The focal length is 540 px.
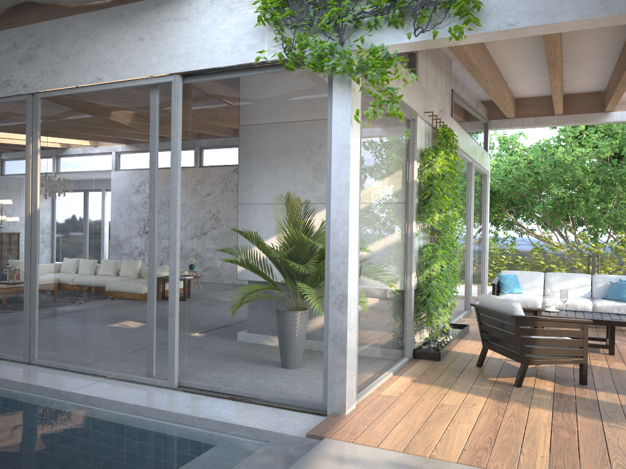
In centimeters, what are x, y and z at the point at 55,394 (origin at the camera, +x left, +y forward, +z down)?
(222, 466, 137)

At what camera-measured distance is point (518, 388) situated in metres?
4.81

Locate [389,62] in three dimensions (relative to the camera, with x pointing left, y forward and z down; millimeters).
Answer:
(-526, 3748, -1190)

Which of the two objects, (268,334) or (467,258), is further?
(467,258)

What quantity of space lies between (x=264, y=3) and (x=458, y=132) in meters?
4.61

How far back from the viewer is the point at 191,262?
4738mm

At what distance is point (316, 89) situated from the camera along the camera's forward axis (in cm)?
423

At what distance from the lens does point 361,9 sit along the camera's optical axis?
12.4ft

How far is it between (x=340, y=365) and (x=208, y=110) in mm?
2399

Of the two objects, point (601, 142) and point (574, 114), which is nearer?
point (574, 114)

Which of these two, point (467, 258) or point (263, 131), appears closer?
point (263, 131)

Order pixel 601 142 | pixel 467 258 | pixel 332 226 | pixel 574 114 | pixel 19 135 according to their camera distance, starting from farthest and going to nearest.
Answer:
pixel 601 142, pixel 574 114, pixel 467 258, pixel 19 135, pixel 332 226

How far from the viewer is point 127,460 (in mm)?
3397

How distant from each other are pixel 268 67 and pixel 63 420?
10.4 ft

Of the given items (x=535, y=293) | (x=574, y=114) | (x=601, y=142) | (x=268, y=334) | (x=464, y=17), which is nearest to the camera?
(x=464, y=17)

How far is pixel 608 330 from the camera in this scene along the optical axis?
260 inches

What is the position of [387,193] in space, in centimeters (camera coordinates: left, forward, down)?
(-70, 507, -38)

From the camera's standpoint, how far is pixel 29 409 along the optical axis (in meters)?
4.30

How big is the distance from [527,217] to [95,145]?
59.8 ft

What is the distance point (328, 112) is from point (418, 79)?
2183mm

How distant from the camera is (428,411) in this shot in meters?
4.13

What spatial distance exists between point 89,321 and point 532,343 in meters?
4.09

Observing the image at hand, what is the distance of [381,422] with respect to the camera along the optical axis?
3891mm
